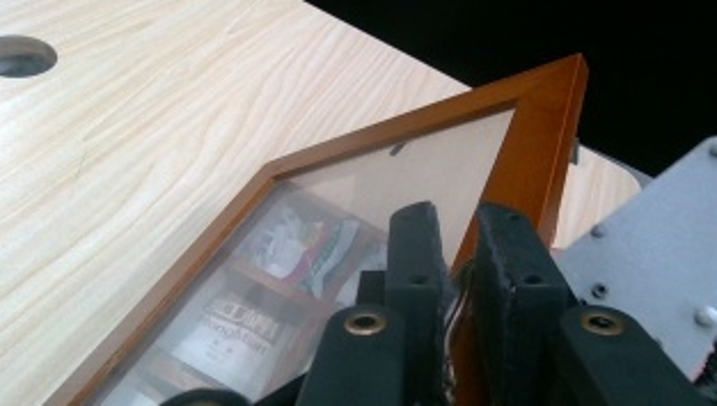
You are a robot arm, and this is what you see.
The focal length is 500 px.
<question>How far does the spot at pixel x=376, y=333 lie from the point of view of this shot (inches)? A rough figure will do.</question>
<answer>roughly 3in</answer>
<question>Give me the depth of the spot at pixel x=541, y=118. Use inches. A rough figure will do.</question>
<answer>roughly 7in</answer>
<question>how far away is the spot at pixel x=670, y=331 from the camera in this shot
Use inches. A rough figure will do.</question>
<answer>roughly 5in</answer>
<question>How much distance separates the camera from the spot at pixel x=475, y=322 (inches)? A rough figure will do.</question>
<answer>roughly 4in</answer>
<question>How much further from the lens than the spot at pixel x=523, y=120 is the spot at pixel x=127, y=264 (inches)? A rough figure will do.</question>
<answer>roughly 5in</answer>
<question>depth from camera for the spot at pixel x=411, y=278
Use inches. A rough figure will do.</question>
<answer>roughly 3in</answer>
